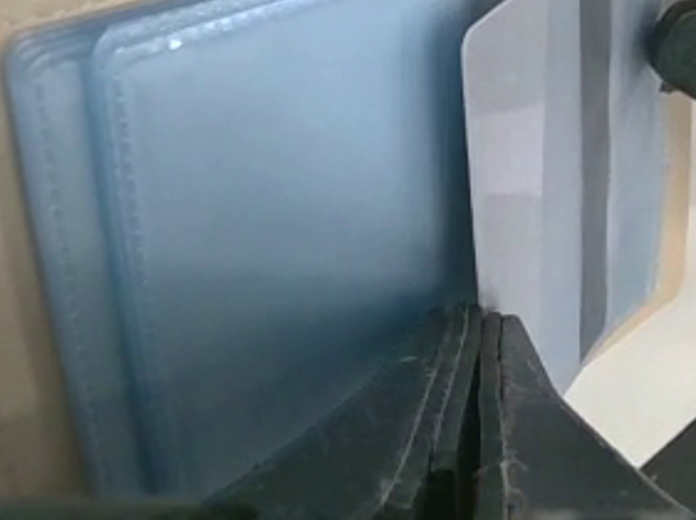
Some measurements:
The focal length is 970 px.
Check whether the point at <637, 206> lies at a greater depth than the point at <684, 506>.
No.
depth from camera for the point at <345, 87>
Roughly is fine.
Approximately 12 cm.
Pick the nearer of the point at <1, 357> and the point at <570, 92>.
The point at <1, 357>.
What depth would a depth sensor at the camera report for the point at <679, 313>? Roughly is fine.
Approximately 26 cm.
Find the real distance, not the image one, between the point at <1, 357> and the point at <637, 206>. Roughly is fine.
Approximately 14 cm.
How much is the distance from the point at <570, 92> to the point at <684, 506>? Roughly is fine.
Approximately 22 cm.
